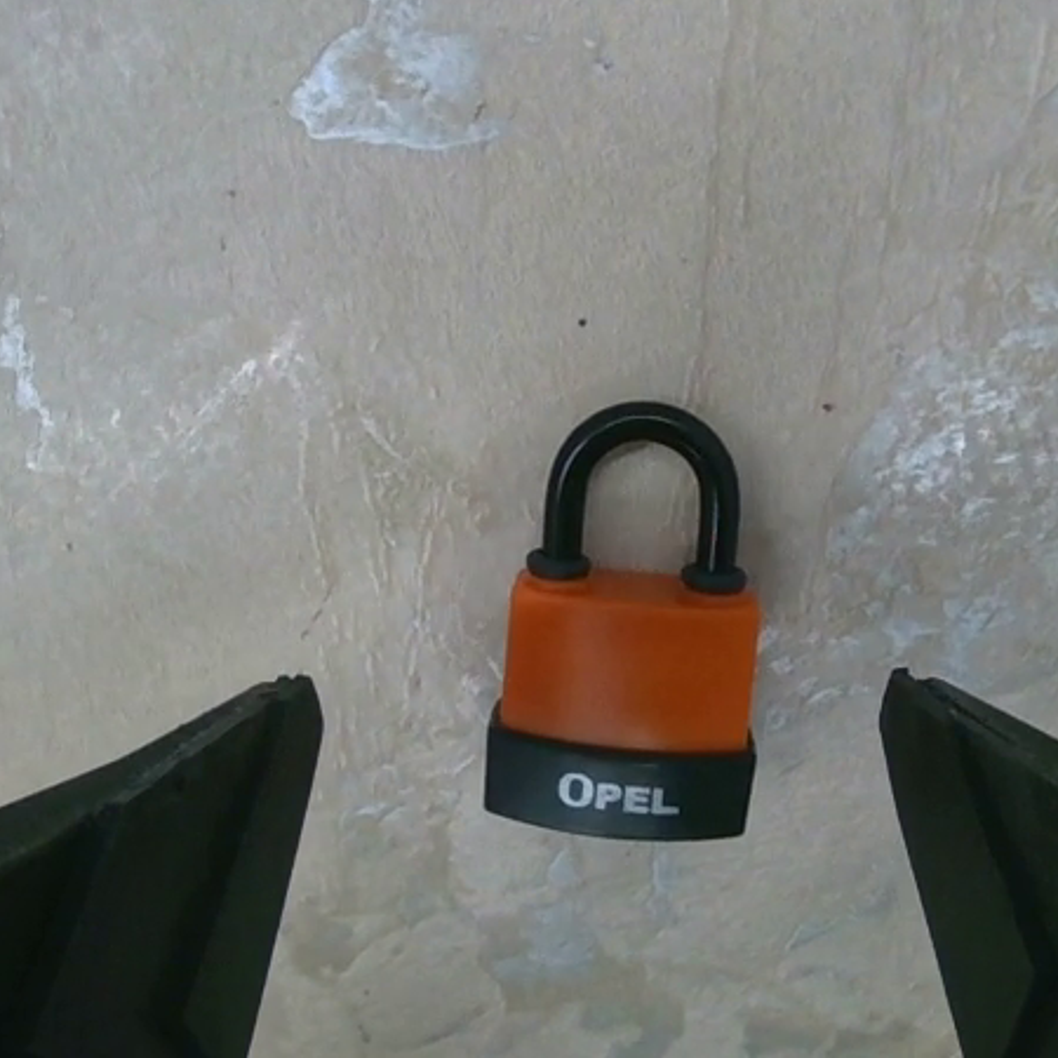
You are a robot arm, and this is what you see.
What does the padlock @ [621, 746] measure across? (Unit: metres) Approximately 0.041 metres.
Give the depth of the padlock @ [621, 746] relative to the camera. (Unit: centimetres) About 16.9 centimetres from the camera.
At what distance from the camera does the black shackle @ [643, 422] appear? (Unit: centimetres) It's roughly 16.9 centimetres from the lens.
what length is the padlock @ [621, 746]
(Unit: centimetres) I make the padlock @ [621, 746] about 7.2 centimetres.
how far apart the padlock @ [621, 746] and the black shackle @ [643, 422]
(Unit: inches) Best guess: 2.1 inches.
